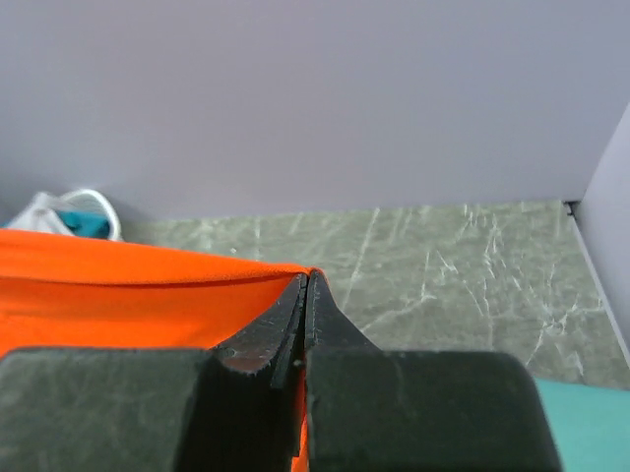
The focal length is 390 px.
How long would a straight line from point (231, 91) to point (66, 58) be, in mm? No need to be exact. Say it as you would aloud.

Two hundred forty-six millimetres.

Is point (283, 147) nearer to the point the photo was taken from than point (380, 96)? Reply YES or NO.

NO.

What's the camera depth reading for point (231, 91), in mm? No need to be exact. Say it as you would aloud.

Five hundred eighty-four millimetres.

What's the distance to point (199, 28) from the camera position, in mm? No need to be exact. Say it as you would aloud.

Five hundred twelve millimetres.

is point (500, 248) closer than 1000 millimetres to the camera
Reply YES or NO.

YES.

From this vantage point, how far off is point (66, 58), in mm? No need to be exact. Say it as you would aloud.

Five hundred sixty-five millimetres.

